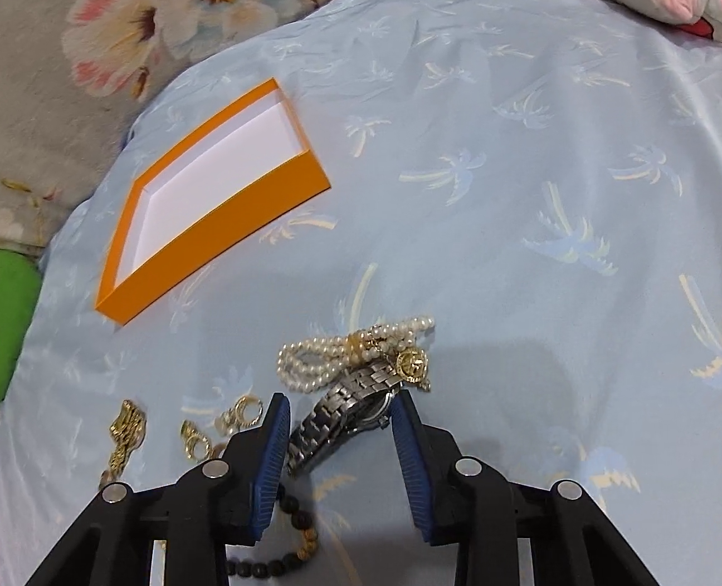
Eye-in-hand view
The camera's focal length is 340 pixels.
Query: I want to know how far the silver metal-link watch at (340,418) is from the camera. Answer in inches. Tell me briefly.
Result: Measured from the camera, the silver metal-link watch at (340,418) is 4.6in away.
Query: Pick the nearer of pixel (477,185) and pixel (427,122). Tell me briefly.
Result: Out of pixel (477,185) and pixel (427,122), closest to the camera is pixel (477,185).
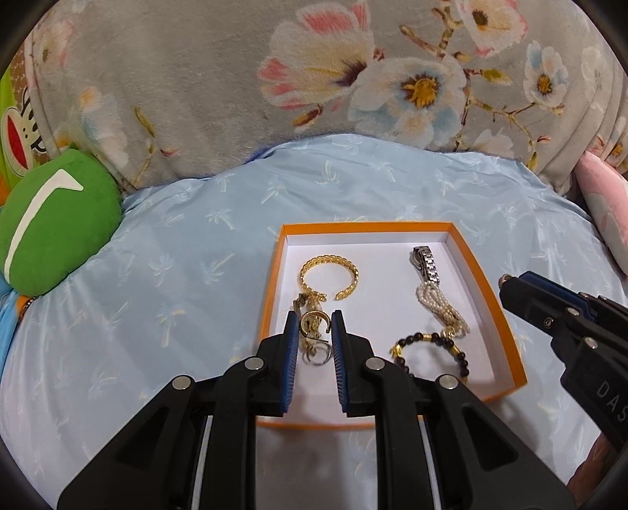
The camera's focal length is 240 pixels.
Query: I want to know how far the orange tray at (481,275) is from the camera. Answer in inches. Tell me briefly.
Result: Measured from the camera, the orange tray at (481,275) is 7.8in away.
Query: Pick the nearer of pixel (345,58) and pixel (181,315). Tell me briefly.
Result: Out of pixel (345,58) and pixel (181,315), closest to the camera is pixel (181,315).
